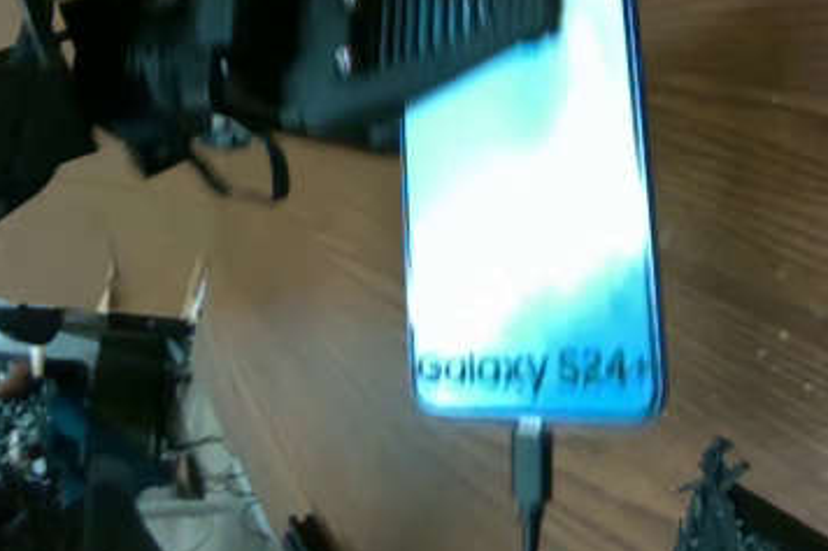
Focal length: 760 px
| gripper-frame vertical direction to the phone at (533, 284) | down |
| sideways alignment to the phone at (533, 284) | right: 43 millimeters |
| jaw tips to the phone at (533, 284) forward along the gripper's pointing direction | 112 millimeters |
